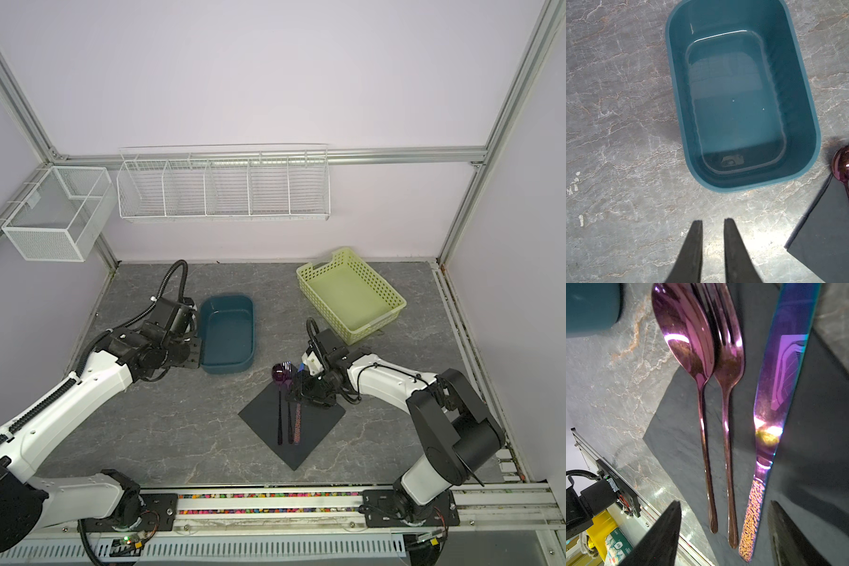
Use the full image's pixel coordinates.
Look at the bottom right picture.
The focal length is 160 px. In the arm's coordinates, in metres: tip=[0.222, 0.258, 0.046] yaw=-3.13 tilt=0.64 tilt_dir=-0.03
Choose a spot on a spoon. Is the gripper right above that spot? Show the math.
Spoon: at (686, 332)
Going straight down, the gripper lands at: (747, 475)
Gap right in the image ≈ -0.037 m
Gap up in the image ≈ 0.089 m
Image right, in the arm's axes = (cos(yaw), sin(yaw)) = (cos(-3.13), sin(-3.13)) = (-1.000, -0.012)
Image up, in the arm's axes = (-sin(yaw), cos(yaw)) = (0.012, -1.000)
Move = gap right · image right + gap up · image up = -0.037 · (-1.000, -0.012) + 0.089 · (0.012, -1.000) = (0.038, -0.089) m
Goal = tip + move = (0.222, 0.258) + (0.038, -0.089) = (0.260, 0.169) m
Length of the move = √(0.038² + (-0.089)²) = 0.097 m
Lined up (within 0.02 m)? 0.097 ≥ 0.02, so no
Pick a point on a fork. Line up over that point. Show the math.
Fork: at (728, 356)
Going straight down, the gripper lands at: (747, 475)
Gap right in the image ≈ -0.016 m
Gap up in the image ≈ 0.078 m
Image right, in the arm's axes = (cos(yaw), sin(yaw)) = (cos(-3.13), sin(-3.13)) = (-1.000, -0.012)
Image up, in the arm's axes = (-sin(yaw), cos(yaw)) = (0.012, -1.000)
Move = gap right · image right + gap up · image up = -0.016 · (-1.000, -0.012) + 0.078 · (0.012, -1.000) = (0.017, -0.078) m
Goal = tip + move = (0.222, 0.258) + (0.017, -0.078) = (0.239, 0.180) m
Length of the move = √(0.017² + (-0.078)²) = 0.080 m
Lined up to begin with (within 0.02 m)? 0.080 ≥ 0.02, so no
